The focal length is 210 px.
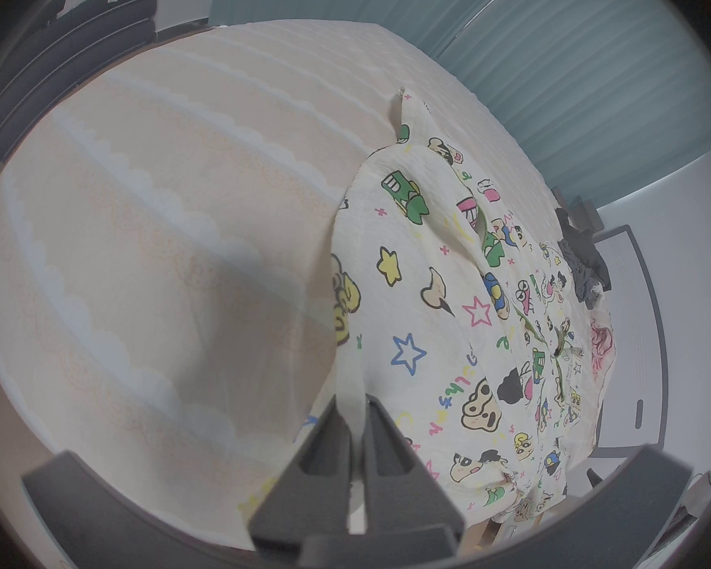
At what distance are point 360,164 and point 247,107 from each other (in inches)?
4.38

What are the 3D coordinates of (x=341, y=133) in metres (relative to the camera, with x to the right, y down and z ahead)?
(-0.013, -0.141, 0.170)

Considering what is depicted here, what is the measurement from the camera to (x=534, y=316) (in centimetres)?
23.6

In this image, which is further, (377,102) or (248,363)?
(377,102)

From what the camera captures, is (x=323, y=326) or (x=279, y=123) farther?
(x=279, y=123)

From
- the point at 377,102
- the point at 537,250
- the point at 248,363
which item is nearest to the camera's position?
the point at 248,363

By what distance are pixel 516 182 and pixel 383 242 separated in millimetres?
576

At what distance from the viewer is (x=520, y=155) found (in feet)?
2.301

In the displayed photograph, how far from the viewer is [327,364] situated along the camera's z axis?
0.104m

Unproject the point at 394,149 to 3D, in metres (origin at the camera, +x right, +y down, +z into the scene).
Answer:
(0.032, -0.113, 0.155)

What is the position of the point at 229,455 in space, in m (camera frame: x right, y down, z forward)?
(-0.059, 0.080, 0.071)

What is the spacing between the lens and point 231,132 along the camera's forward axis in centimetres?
11.9

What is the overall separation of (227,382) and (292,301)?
0.051m

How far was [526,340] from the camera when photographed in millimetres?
210

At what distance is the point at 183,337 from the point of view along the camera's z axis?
3.08 inches

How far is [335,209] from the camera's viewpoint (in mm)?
138

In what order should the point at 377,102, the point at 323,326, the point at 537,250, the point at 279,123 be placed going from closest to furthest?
1. the point at 323,326
2. the point at 279,123
3. the point at 377,102
4. the point at 537,250

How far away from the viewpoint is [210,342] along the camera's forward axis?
83 millimetres

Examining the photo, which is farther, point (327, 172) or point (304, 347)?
point (327, 172)

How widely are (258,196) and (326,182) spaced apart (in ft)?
0.168

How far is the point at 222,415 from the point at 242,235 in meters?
0.091

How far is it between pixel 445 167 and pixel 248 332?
185 millimetres

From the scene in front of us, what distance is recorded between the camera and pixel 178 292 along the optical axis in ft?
0.269
